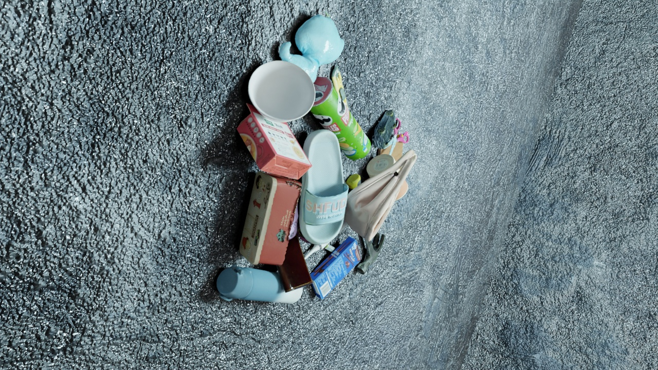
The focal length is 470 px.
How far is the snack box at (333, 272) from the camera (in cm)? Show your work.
Edge pixels: (357, 244), (313, 289)
Real span parallel to the image plane ≈ 16.2 cm
Span in the image = √((357 - 313)² + (289 - 244)²) = 63 px
Distance = focal length · real span / span in the image = 470 · 16.2 / 63 = 120.9 cm
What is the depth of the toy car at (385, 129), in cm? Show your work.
Edge pixels: (393, 112), (373, 145)
Real span parallel to the image plane ≈ 10.3 cm
Span in the image = √((393 - 373)² + (145 - 112)²) = 39 px
Distance = focal length · real span / span in the image = 470 · 10.3 / 39 = 124.1 cm
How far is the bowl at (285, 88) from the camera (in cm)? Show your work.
Edge pixels: (248, 91), (315, 91)
Real span parallel to the image plane ≈ 12.1 cm
Span in the image = 315 - 248 = 67 px
Distance = focal length · real span / span in the image = 470 · 12.1 / 67 = 84.9 cm
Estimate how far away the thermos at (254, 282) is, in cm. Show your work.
Edge pixels: (216, 283), (302, 288)
Real span parallel to the image plane ≈ 17.8 cm
Span in the image = √((302 - 216)² + (288 - 283)²) = 86 px
Distance = focal length · real span / span in the image = 470 · 17.8 / 86 = 97.3 cm
